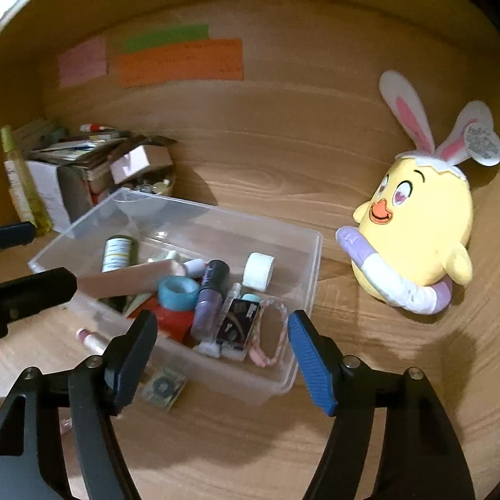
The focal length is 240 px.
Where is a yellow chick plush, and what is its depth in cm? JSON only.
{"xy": [410, 240], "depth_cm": 16.9}
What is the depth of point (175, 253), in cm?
28.3
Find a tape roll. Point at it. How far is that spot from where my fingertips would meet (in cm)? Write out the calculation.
Where the fingertips would meet: at (222, 321), depth ≈ 12.9 cm
Tape roll: at (260, 264), depth ≈ 24.0 cm
Forward = object depth − fingertip depth = 24.0 − 12.9 = 11.1 cm
Right of the fingertips ≈ 4.0 cm
Down from the fingertips ≈ -2.7 cm
Total distance = √(forward² + right² + down²) = √(11.1² + 4.0² + (-2.7)²) = 12.1 cm
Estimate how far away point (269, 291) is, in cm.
26.3
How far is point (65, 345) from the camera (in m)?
0.20
